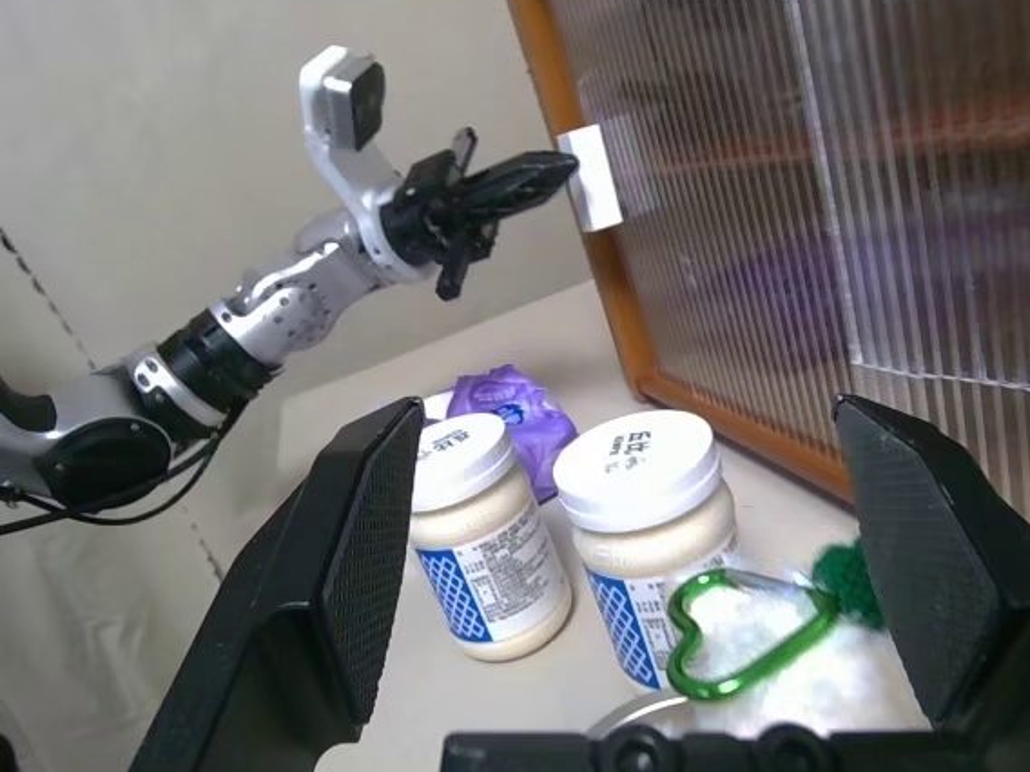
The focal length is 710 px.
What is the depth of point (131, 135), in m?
0.861
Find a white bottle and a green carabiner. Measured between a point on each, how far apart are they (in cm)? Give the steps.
White bottle: pixel (490, 560), depth ≈ 28.1 cm
Green carabiner: pixel (702, 689), depth ≈ 14.3 cm
Gap across the image ≈ 5.8 cm
Depth gap = 28.1 − 14.3 = 13.8 cm
Distance = √(gap across the image² + depth gap²) = √(5.8² + 13.8²) = 15.0 cm
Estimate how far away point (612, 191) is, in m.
0.409
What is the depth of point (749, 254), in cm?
30.8
